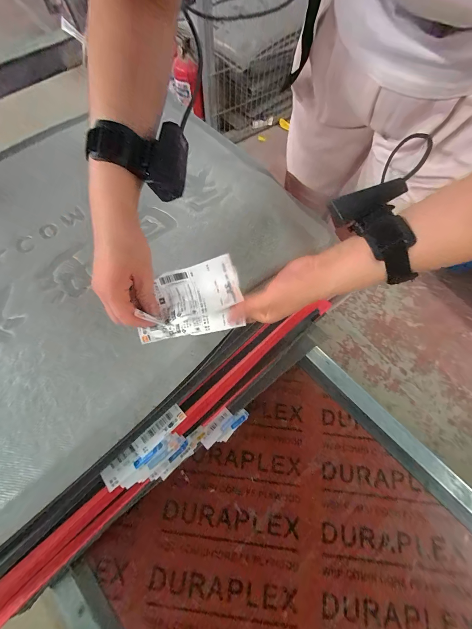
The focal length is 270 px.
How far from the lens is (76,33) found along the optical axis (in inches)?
18.56

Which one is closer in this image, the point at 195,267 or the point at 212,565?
the point at 195,267

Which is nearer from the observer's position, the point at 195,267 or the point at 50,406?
the point at 195,267

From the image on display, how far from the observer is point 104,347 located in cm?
37.4

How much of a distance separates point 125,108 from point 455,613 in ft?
2.818

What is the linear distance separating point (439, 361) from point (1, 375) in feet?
3.757

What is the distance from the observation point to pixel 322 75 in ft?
1.309

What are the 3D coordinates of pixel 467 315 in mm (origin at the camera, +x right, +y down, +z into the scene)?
(823, 5, 954)

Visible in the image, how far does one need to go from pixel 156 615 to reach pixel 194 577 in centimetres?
7.9

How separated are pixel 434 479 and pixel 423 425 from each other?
0.331m

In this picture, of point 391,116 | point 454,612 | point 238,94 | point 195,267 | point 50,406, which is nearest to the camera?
point 195,267

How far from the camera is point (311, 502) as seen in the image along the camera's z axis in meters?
0.520

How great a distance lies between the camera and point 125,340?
372 mm

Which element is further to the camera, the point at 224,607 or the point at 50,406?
the point at 224,607

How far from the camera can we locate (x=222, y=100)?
1.157 m

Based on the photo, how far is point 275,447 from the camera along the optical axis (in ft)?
1.838

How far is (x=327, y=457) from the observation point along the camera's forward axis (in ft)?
1.816

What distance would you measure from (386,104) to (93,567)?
874 mm

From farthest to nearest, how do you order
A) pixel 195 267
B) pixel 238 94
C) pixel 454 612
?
pixel 238 94 > pixel 454 612 > pixel 195 267

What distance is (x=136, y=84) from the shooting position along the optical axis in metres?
0.251

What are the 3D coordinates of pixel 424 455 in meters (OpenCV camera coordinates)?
(0.388, 0.290, 0.553)

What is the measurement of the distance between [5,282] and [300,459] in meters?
0.619

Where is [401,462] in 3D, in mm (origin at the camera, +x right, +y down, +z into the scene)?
(335, 299, 544)
